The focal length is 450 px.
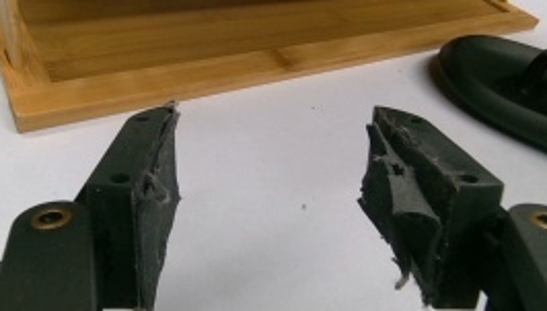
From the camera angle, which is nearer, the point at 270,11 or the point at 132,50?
the point at 132,50

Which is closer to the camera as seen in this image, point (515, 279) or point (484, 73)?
point (515, 279)

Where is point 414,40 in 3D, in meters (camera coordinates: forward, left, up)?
(0.343, -0.106, 0.088)

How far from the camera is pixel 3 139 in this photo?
0.609ft

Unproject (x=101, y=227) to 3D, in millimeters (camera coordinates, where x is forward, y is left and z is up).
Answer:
(72, 28, -12)

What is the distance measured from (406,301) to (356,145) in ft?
0.291

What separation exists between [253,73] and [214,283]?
129mm

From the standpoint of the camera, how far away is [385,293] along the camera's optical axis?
186mm

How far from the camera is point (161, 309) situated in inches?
6.12

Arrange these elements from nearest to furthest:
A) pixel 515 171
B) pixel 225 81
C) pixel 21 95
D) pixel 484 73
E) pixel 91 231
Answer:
pixel 91 231
pixel 21 95
pixel 225 81
pixel 515 171
pixel 484 73

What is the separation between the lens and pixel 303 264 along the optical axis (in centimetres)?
18.5

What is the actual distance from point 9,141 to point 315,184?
0.461 ft

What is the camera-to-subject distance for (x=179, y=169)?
0.202 meters

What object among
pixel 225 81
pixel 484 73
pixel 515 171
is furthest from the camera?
pixel 484 73

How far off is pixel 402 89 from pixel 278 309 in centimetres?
18.8

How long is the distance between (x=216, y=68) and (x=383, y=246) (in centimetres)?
12.7

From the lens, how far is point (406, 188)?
0.087 m

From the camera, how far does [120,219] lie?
0.234ft

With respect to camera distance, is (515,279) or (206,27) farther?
(206,27)

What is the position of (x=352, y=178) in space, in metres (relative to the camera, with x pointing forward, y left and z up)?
(0.229, -0.039, -0.011)

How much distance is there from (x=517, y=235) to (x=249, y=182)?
0.479ft

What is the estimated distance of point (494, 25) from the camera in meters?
0.406

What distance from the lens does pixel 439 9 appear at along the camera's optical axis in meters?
0.410
